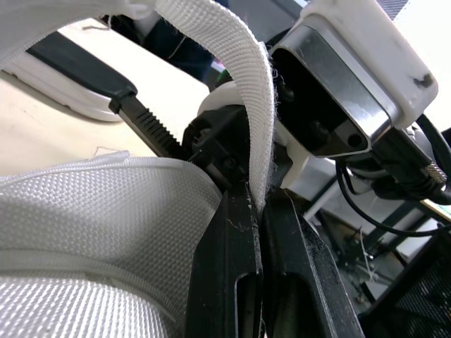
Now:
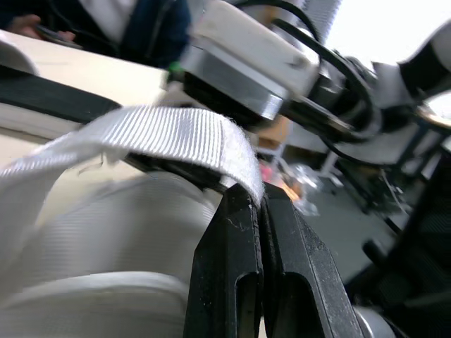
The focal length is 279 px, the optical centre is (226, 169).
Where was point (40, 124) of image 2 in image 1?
[42, 76]
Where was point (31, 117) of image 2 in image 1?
[34, 65]
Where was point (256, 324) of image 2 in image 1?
on the gripper
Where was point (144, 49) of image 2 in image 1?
[169, 48]
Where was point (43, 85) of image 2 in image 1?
[59, 40]
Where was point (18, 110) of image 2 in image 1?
[22, 54]
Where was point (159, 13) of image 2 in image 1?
hidden
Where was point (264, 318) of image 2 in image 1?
on the gripper
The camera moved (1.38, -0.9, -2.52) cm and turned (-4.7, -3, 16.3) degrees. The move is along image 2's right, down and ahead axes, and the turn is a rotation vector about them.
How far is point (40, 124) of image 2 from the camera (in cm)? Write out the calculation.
Same point in image 1: (42, 76)
Lens distortion: small
Without the rotation = (42, 76) rotated by (4.7, 3, -16.3) degrees = (37, 107)
Shift in y = 107 - 124 = -17 px
Pixels from centre = 107 - 169 = -62 px
Depth = (focal length * move down - pixels from centre * move ahead) / shift = (279 * (-0.9) - (-62) * (-2.52)) / (-17) = (-251.1 - 156.24) / (-17) = -407.34 / (-17) = 24.0 cm
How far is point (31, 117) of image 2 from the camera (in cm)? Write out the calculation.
Same point in image 1: (34, 65)
Lens distortion: small
Without the rotation = (34, 65) rotated by (4.7, 3, -16.3) degrees = (26, 99)
Shift in y = 99 - 117 = -18 px
Pixels from centre = 99 - 169 = -70 px
Depth = (focal length * move down - pixels from centre * move ahead) / shift = (279 * (-0.9) - (-70) * (-2.52)) / (-18) = (-251.1 - 176.4) / (-18) = -427.5 / (-18) = 23.8 cm
